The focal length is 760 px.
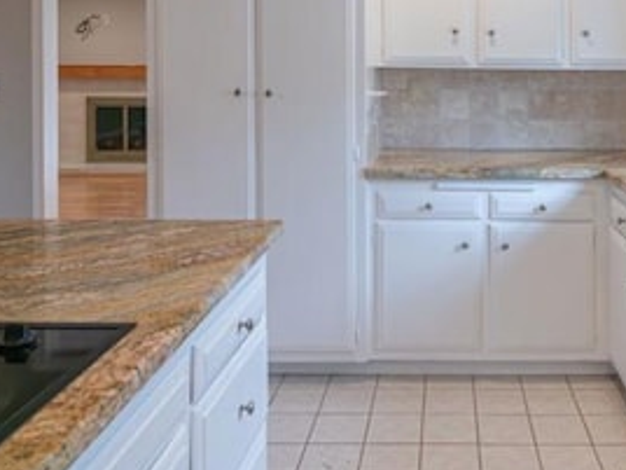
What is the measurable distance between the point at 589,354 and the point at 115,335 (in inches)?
97.0

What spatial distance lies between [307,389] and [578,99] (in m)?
1.86

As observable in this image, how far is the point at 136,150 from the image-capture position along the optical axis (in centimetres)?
1006

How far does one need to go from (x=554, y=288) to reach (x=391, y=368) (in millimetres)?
791

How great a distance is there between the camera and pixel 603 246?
308 centimetres

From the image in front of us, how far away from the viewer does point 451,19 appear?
328 cm

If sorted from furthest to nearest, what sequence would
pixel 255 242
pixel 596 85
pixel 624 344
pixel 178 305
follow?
pixel 596 85 > pixel 624 344 > pixel 255 242 > pixel 178 305

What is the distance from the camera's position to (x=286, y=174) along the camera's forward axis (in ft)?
10.5

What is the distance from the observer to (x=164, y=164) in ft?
10.7

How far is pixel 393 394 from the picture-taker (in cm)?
323

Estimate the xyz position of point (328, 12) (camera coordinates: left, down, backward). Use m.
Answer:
(-0.06, -0.91, -3.07)

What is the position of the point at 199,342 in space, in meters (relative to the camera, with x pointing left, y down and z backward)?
(0.20, 0.19, -1.50)

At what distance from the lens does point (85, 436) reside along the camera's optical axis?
962 mm

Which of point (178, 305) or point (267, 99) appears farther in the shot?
point (267, 99)

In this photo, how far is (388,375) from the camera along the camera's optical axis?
3.39m

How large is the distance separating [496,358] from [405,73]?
1.42 meters

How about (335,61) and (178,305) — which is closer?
(178,305)

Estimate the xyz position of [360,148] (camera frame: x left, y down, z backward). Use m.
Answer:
(-0.21, -0.36, -3.17)

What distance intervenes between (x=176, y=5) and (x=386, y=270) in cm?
140

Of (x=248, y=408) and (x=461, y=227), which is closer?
(x=248, y=408)

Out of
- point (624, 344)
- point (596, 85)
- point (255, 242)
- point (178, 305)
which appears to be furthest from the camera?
point (596, 85)

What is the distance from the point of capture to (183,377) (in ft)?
4.67

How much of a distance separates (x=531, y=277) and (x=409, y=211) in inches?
23.1
